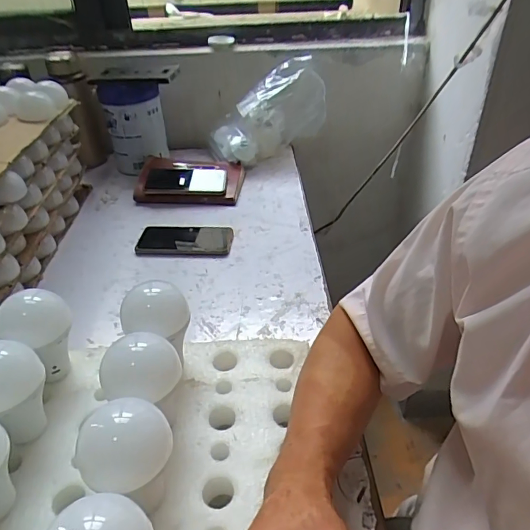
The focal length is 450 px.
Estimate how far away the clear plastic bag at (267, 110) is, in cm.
103.8
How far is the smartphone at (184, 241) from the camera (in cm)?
79.1
